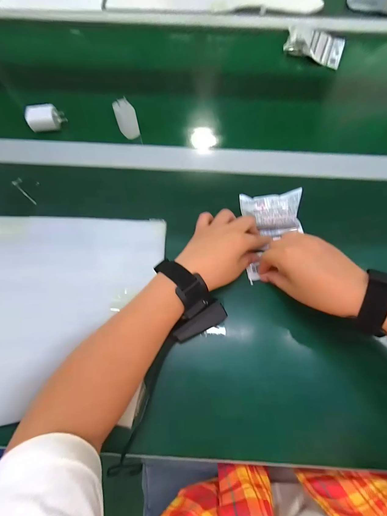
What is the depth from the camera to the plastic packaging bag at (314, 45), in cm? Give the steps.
Edge pixels: (287, 36), (342, 54)
Physical span across the line of sight ≈ 13.5 cm
Span in the image = √((342 - 287)² + (54 - 36)²) = 58 px
Focal length ≈ 240 px
Distance from the camera = focal length × physical span / span in the image = 240 × 13.5 / 58 = 55.9 cm
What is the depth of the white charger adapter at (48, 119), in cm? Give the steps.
Edge pixels: (25, 121), (65, 117)
Physical span across the line of sight ≈ 7.7 cm
Span in the image = √((65 - 25)² + (121 - 117)²) = 40 px
Distance from the camera = focal length × physical span / span in the image = 240 × 7.7 / 40 = 46.2 cm
